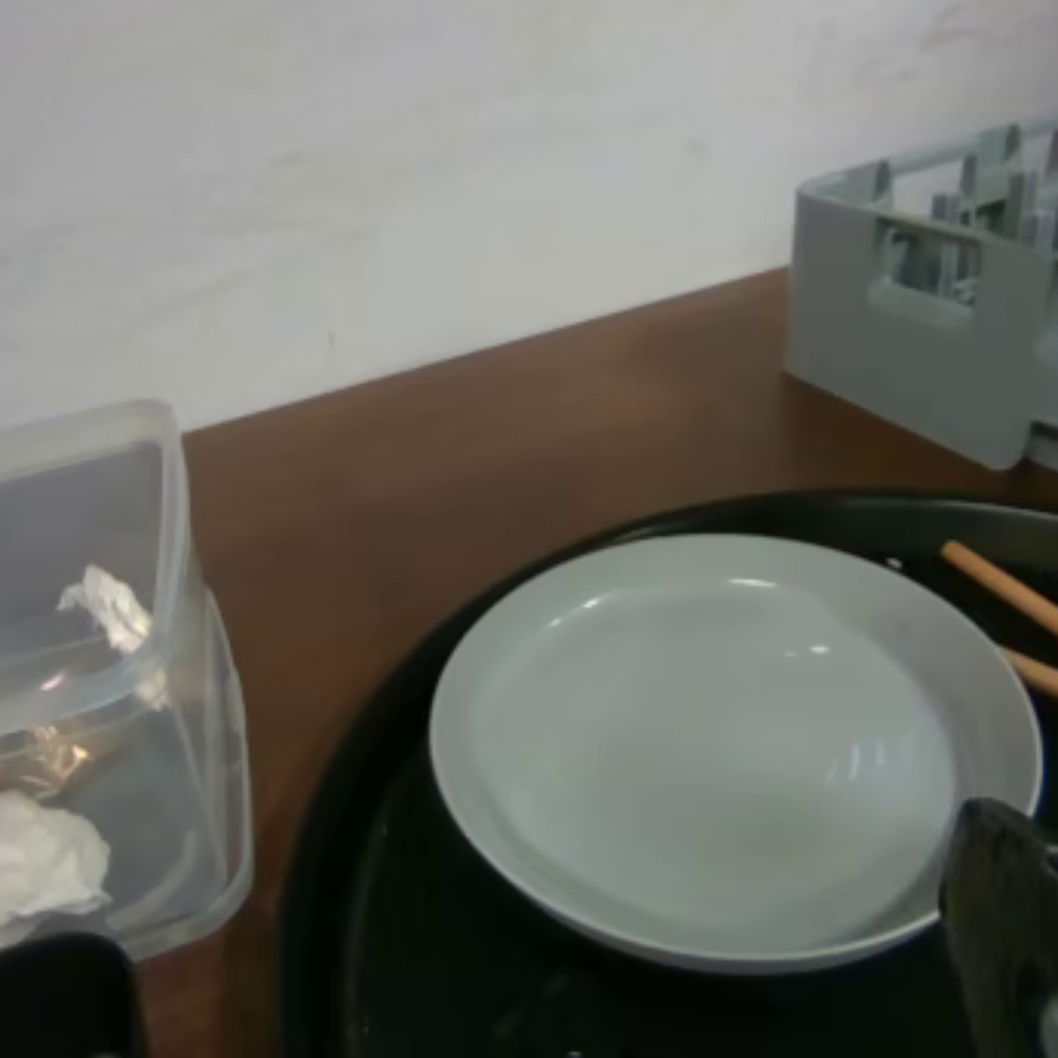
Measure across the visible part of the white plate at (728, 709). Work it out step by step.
Actual size ≈ 18.2 cm
Opposite edges: (433, 754), (1041, 754)
Size in the image = 1041 - 433 = 608 px
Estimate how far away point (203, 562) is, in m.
0.49
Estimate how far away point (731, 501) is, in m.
0.42
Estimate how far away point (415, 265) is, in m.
0.63
